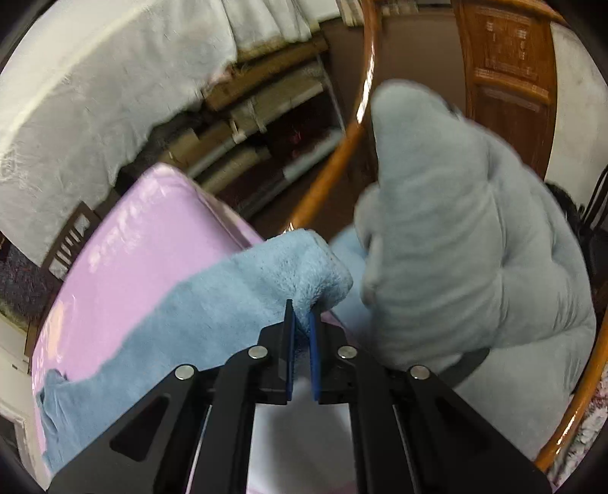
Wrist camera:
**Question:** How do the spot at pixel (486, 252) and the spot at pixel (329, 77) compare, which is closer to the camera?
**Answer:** the spot at pixel (486, 252)

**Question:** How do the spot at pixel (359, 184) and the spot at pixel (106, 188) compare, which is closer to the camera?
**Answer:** the spot at pixel (359, 184)

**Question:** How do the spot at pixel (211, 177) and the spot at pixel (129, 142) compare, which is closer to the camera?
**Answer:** the spot at pixel (129, 142)

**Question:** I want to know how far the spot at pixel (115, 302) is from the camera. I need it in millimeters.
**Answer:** around 226 mm

